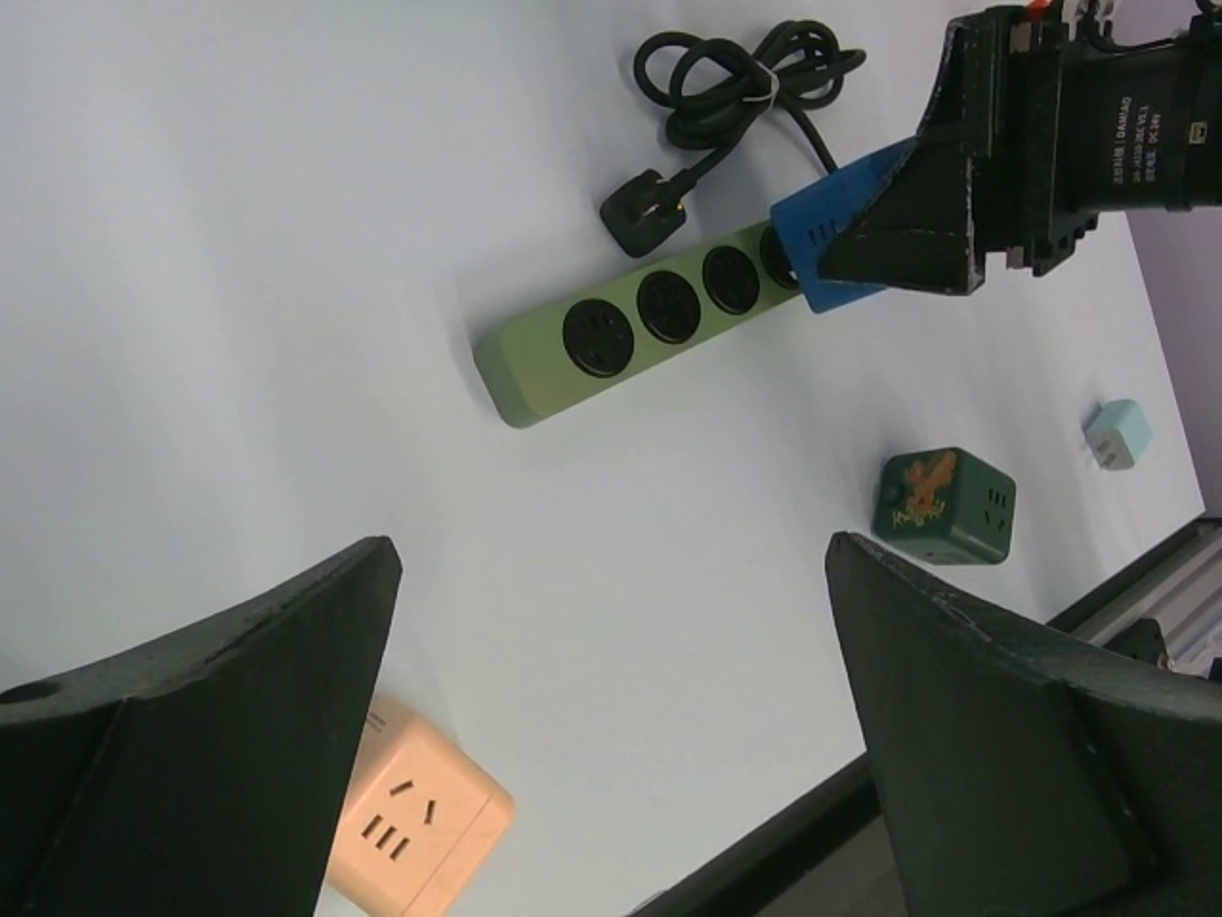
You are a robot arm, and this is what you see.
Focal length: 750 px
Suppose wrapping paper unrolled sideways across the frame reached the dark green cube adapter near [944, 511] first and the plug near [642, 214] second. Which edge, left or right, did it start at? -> right
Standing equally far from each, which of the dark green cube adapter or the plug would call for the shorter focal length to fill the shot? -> the dark green cube adapter
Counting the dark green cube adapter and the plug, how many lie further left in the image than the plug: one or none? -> none
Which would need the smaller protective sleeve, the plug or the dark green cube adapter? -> the plug
